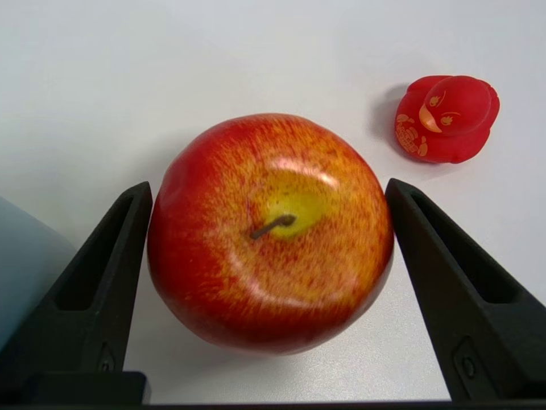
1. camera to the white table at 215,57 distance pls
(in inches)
Looks like 7.7 inches.
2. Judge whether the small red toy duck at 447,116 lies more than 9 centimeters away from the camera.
Yes
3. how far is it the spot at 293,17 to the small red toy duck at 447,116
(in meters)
approx 0.105 meters
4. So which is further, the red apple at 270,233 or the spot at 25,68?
The spot at 25,68, by depth.
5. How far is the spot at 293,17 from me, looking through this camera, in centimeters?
That's 21.4 centimeters.
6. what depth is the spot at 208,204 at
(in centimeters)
9.0 centimeters.
